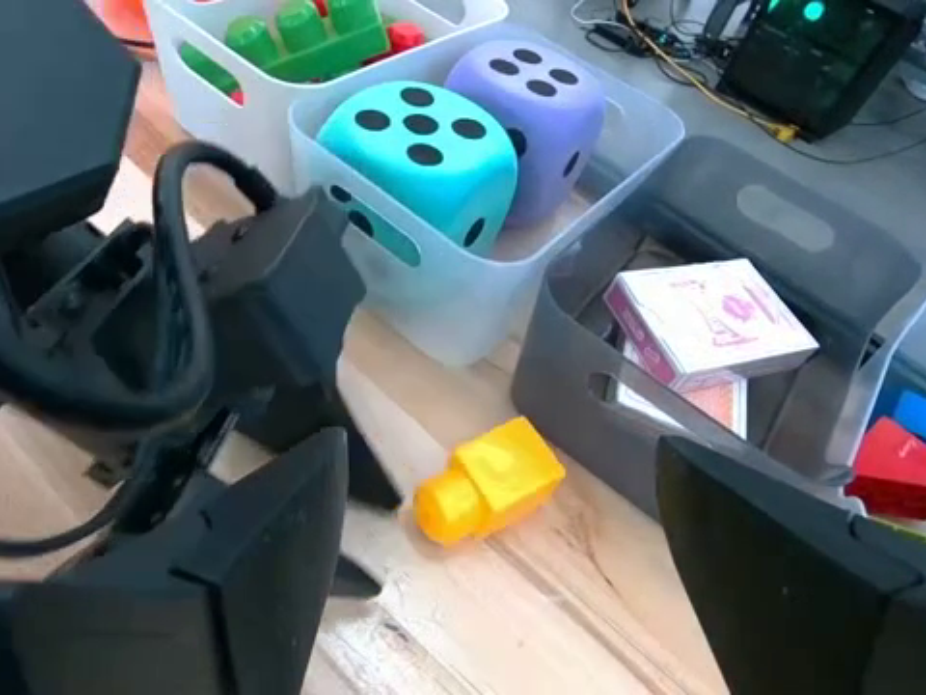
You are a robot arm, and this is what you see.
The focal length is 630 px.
hey, could you tell me where the card pack is compared to the gripper's fingertips? i'd like x, y, z in inches, with the camera's axes being x right, y down, z forward. Answer: (5.0, -1.4, 8.3)
